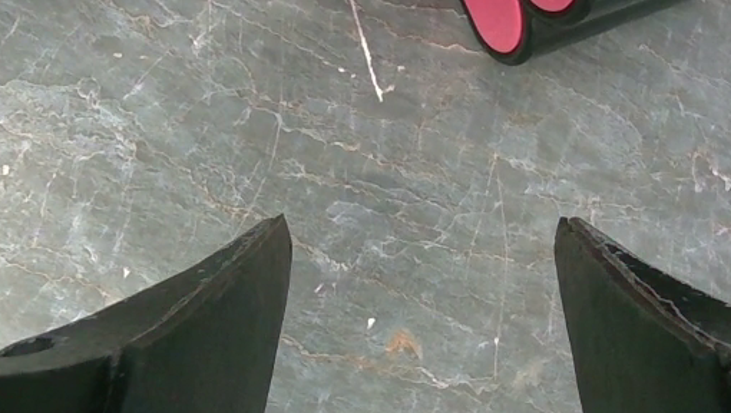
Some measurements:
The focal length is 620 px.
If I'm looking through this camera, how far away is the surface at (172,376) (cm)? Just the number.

8.5

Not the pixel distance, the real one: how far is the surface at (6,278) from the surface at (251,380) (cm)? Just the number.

23.0

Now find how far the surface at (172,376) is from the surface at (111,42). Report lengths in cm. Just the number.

28.0

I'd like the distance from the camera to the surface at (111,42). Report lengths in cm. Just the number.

32.3

